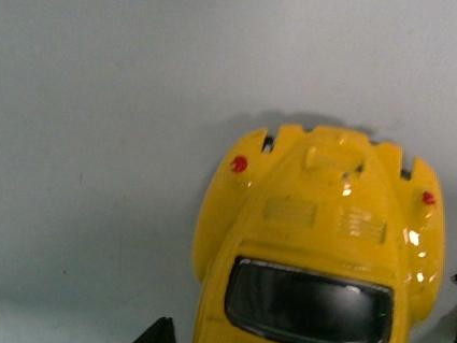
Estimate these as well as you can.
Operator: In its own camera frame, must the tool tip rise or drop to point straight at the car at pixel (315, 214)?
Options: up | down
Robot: up
